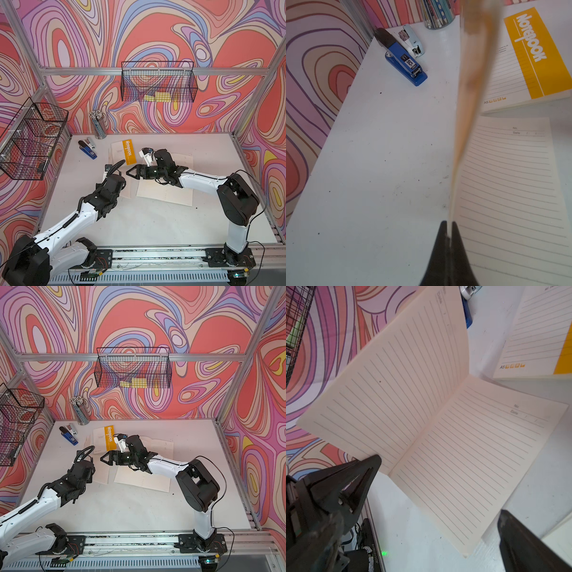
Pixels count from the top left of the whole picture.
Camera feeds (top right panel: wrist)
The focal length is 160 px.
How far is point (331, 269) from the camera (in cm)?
22.4
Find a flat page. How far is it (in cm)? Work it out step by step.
Pixel: (509, 185)
Opposite edges: (453, 218), (561, 194)
Apparent size = √((561 − 453)² + (218 − 194)²) = 111 px
Actual size ≈ 13.8 cm
Depth = focal length × actual size / apparent size = 160 × 13.8 / 111 = 19.9 cm
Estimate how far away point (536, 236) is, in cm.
18.4
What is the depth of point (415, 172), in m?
0.254
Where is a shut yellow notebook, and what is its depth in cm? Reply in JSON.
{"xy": [536, 54], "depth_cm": 27.1}
